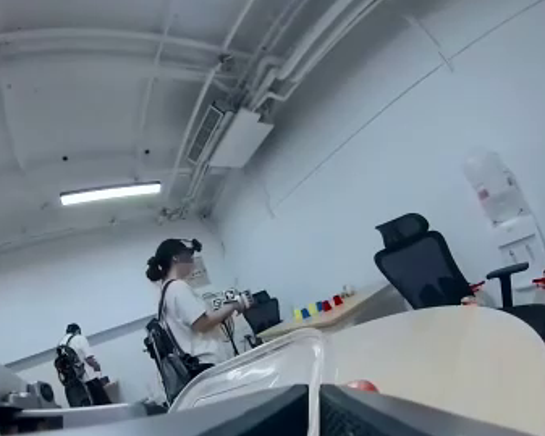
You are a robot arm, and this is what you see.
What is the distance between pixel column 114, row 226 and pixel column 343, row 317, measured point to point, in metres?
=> Approx. 4.355 metres
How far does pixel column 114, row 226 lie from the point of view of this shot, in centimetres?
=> Approx. 417.4 centimetres
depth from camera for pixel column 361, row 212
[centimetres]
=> Approx. 234.3 centimetres
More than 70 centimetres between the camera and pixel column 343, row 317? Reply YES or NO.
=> YES
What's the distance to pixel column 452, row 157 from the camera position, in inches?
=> Approx. 63.7 inches
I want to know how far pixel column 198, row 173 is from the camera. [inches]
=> Approx. 149.1 inches
